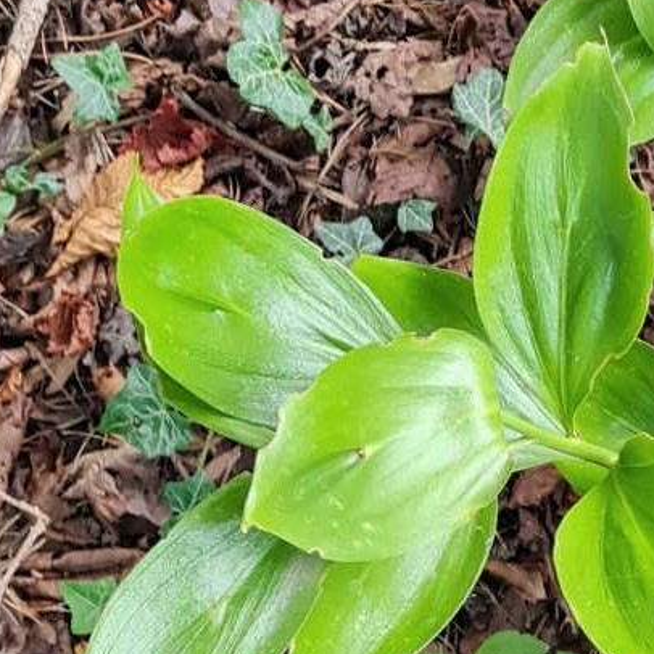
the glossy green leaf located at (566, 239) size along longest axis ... 102 mm.
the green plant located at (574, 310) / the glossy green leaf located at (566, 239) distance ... 20 mm.
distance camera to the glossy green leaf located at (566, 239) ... 507 mm.
